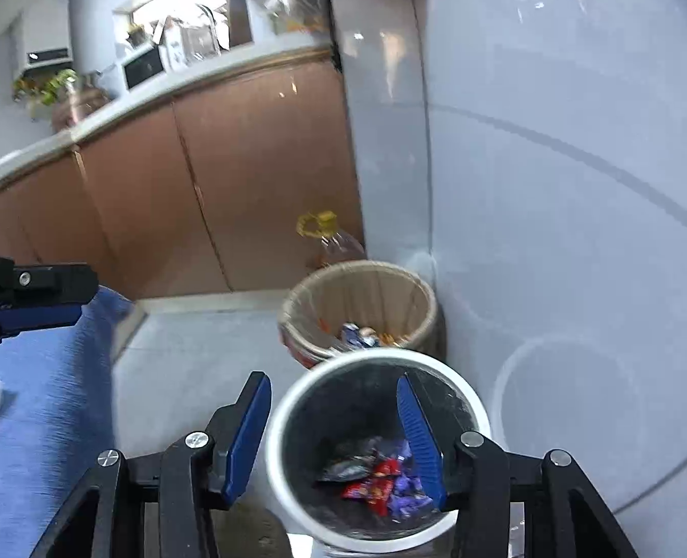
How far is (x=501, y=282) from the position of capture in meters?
0.280

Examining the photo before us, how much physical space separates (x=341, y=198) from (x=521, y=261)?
62.3 centimetres

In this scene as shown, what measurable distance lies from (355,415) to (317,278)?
0.990 ft

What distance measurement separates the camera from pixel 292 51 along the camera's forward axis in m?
0.578

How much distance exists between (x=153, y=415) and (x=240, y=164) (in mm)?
732

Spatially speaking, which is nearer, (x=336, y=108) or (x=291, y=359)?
(x=336, y=108)

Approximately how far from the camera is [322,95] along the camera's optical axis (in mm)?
650

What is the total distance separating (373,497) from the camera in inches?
14.78

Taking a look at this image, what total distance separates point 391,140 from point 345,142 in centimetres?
20.6

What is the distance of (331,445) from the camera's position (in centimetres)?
42.1

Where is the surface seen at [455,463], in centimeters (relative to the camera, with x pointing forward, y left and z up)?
(6.7, -2.9, -4.7)

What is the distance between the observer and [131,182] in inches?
30.46

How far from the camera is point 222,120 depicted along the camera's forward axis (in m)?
0.685

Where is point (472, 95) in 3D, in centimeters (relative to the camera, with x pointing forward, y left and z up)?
(26.8, -13.6, 19.5)

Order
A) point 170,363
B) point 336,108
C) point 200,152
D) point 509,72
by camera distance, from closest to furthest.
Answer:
point 509,72
point 336,108
point 200,152
point 170,363

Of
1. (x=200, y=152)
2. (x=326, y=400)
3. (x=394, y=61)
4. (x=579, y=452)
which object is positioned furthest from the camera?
(x=200, y=152)

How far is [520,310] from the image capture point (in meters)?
0.237

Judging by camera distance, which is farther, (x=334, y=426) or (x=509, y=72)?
(x=334, y=426)

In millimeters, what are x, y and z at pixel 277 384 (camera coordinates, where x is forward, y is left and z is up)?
(771, 172, -274)

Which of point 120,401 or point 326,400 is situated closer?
point 326,400

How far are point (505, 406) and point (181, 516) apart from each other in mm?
314

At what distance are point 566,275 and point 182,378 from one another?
0.946 meters

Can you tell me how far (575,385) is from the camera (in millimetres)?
148
